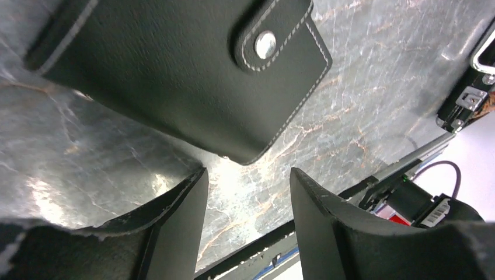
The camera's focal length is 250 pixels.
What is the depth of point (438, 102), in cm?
36.7
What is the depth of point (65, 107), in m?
0.088
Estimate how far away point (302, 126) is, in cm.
18.6
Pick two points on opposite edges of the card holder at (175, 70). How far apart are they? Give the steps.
True span ≈ 11.3 cm
Edge pixels: (58, 82), (319, 82)
Apparent span = 319 − 58 = 261 px
